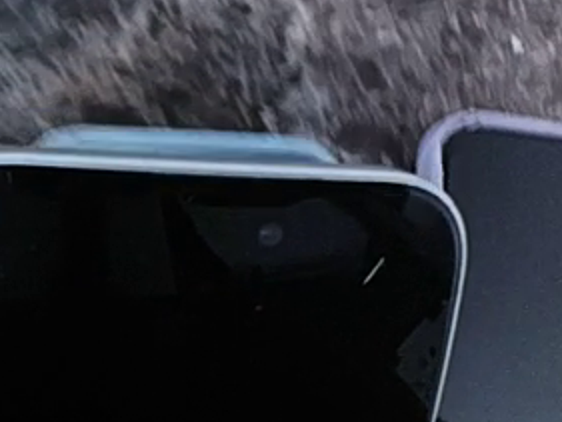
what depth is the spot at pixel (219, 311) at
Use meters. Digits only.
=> 0.08
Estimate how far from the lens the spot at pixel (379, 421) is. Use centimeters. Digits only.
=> 9
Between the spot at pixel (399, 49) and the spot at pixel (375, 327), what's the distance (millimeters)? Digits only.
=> 111
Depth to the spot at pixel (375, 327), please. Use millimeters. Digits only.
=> 89
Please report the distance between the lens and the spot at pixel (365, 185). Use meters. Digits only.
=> 0.09
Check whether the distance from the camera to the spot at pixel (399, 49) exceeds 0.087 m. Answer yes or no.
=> yes
